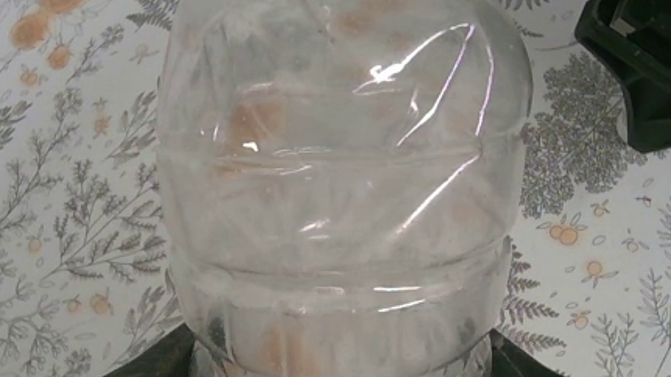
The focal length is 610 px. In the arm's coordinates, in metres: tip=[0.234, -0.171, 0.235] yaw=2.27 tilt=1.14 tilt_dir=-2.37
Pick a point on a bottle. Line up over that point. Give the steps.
Bottle: at (347, 88)
Spot straight below the gripper: (341, 328)
Error right in the picture ≈ 0.011 m
Error up in the picture ≈ 0.027 m
Picture right, in the arm's axes = (cos(yaw), sin(yaw)) = (cos(2.27), sin(2.27)) = (-0.644, 0.765)
Picture up, in the arm's axes = (-sin(yaw), cos(yaw)) = (-0.765, -0.644)
Move = error right * picture right + error up * picture up = 0.011 * (-0.644, 0.765) + 0.027 * (-0.765, -0.644) = (-0.028, -0.009) m
Target = tip + move = (0.234, -0.171) + (-0.028, -0.009) = (0.206, -0.180) m
Distance to move = sqrt((-0.028)^2 + (-0.009)^2) = 0.029 m
Already lined up (within 0.02 m)? 0.029 >= 0.02, so no
